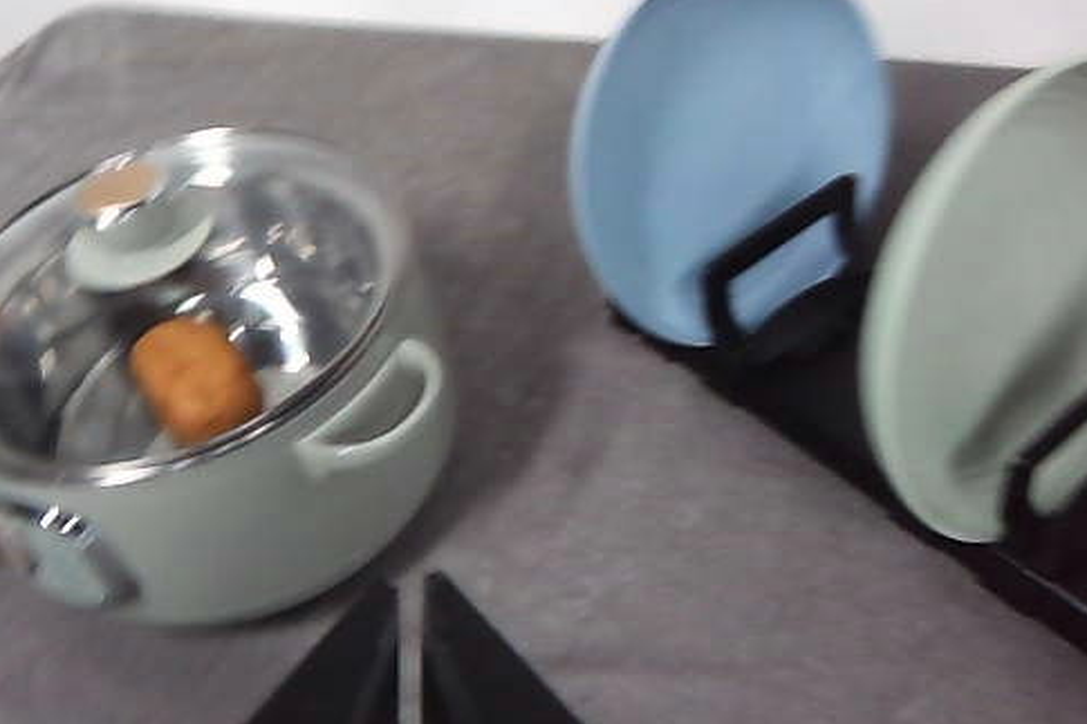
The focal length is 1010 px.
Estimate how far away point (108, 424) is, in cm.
53.5
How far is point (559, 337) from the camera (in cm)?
59.5
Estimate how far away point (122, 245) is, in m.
0.447
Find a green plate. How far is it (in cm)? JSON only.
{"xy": [982, 335], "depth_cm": 42.5}
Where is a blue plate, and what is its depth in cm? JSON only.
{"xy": [738, 95], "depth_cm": 52.6}
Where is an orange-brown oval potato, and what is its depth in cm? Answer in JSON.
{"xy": [191, 370], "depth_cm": 49.7}
